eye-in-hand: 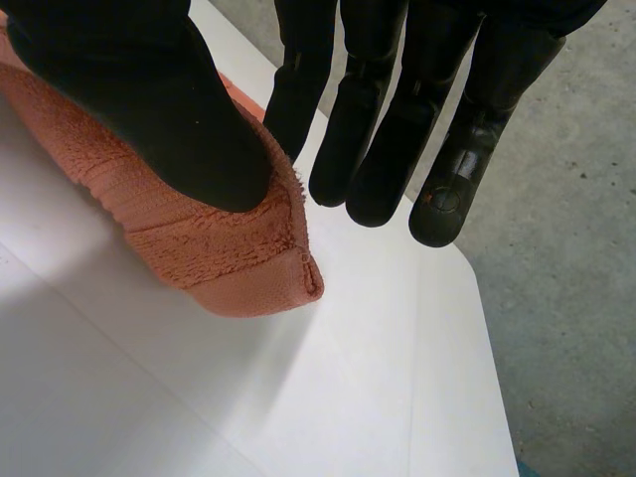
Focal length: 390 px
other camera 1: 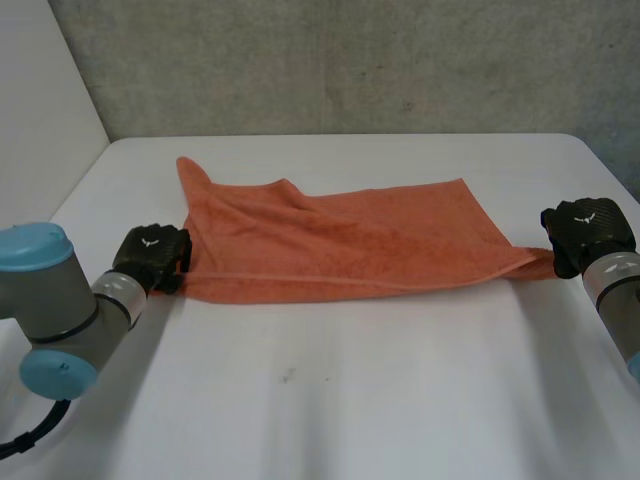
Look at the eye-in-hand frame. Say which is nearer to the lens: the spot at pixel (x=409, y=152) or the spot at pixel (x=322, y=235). The spot at pixel (x=409, y=152).
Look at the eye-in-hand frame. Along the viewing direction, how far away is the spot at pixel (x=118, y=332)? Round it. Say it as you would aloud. Six inches.
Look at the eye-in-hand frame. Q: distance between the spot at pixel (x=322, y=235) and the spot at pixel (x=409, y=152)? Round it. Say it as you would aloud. Eight inches.
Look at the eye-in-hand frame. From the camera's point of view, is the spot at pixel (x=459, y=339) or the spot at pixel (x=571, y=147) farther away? The spot at pixel (x=571, y=147).
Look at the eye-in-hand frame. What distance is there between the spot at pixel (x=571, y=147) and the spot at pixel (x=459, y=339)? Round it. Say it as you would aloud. Fourteen inches.
